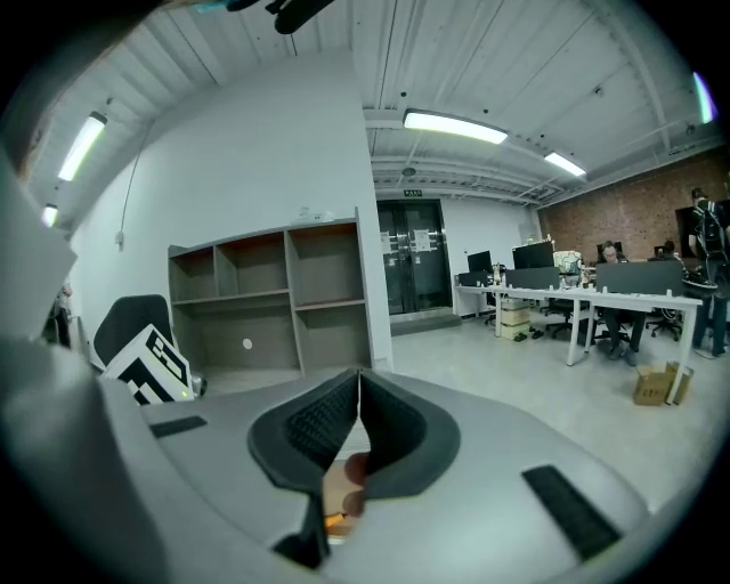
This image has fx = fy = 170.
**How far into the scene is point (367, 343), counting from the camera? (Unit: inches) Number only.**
26.8

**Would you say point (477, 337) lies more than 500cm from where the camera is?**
No.

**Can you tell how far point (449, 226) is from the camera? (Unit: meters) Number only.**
3.257

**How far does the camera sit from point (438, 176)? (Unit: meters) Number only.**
2.732

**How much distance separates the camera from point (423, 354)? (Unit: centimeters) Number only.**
212.6

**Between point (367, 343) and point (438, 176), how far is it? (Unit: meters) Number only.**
3.376

